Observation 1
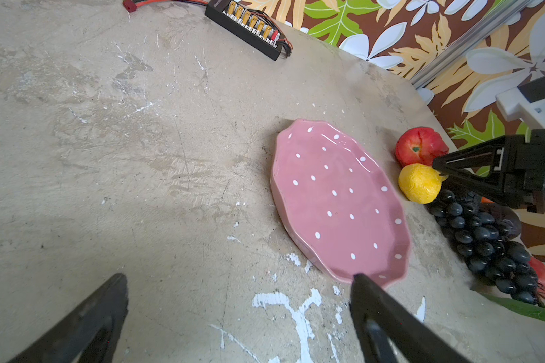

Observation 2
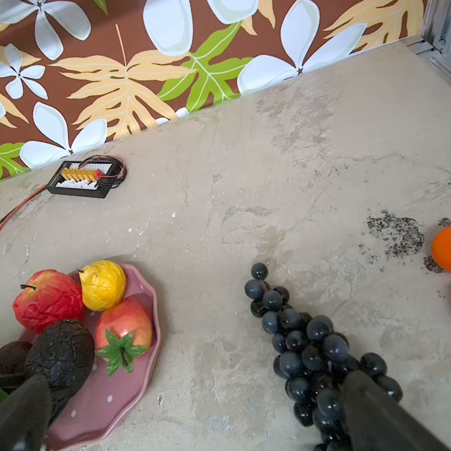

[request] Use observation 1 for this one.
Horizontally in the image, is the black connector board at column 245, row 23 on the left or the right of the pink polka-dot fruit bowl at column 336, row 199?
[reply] left
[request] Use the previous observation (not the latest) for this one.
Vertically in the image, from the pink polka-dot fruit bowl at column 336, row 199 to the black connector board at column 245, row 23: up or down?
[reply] up
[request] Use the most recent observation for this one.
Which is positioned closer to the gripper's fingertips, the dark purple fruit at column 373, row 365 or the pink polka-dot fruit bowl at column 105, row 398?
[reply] the dark purple fruit
